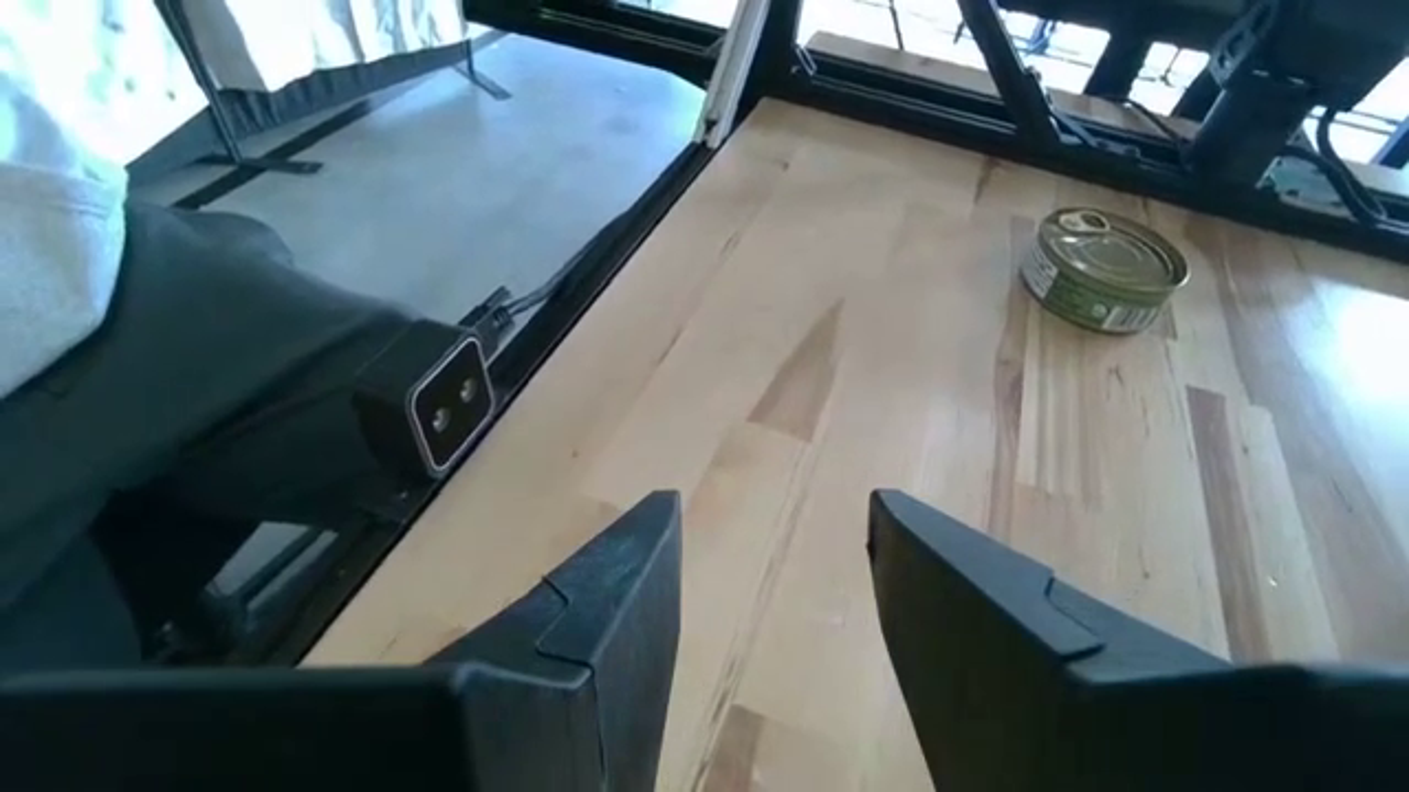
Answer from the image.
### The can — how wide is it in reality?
0.08 m

